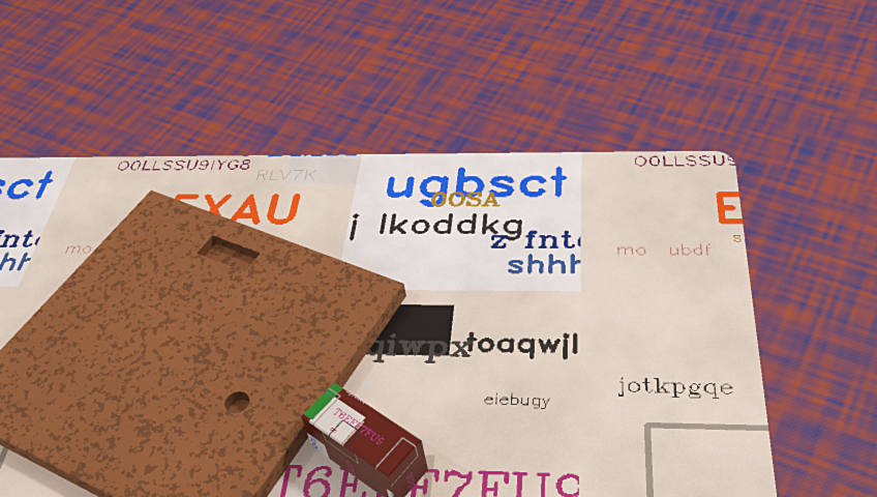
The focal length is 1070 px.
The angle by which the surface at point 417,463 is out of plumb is 0°.
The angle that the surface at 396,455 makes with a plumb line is 89°.
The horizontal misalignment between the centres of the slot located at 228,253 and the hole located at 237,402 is 10 cm.
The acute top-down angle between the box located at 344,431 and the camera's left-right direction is 39°.
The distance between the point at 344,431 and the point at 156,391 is 11 cm.
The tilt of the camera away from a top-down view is 42°.
